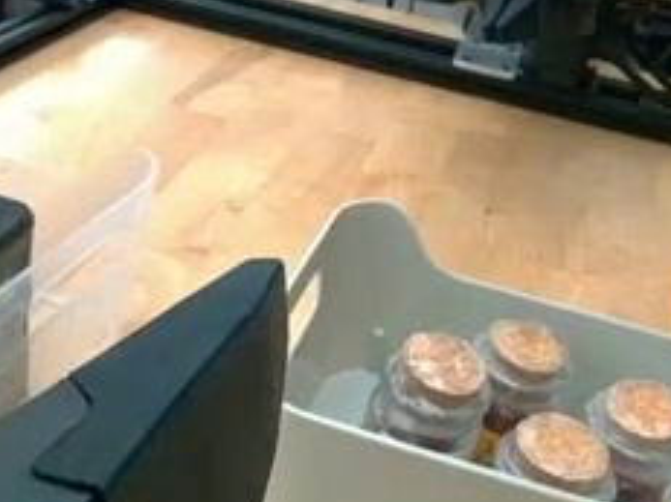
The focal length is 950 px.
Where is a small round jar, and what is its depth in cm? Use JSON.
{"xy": [553, 454], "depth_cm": 28.9}
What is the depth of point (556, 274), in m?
0.51
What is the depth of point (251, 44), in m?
0.75
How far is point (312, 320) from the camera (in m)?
0.38
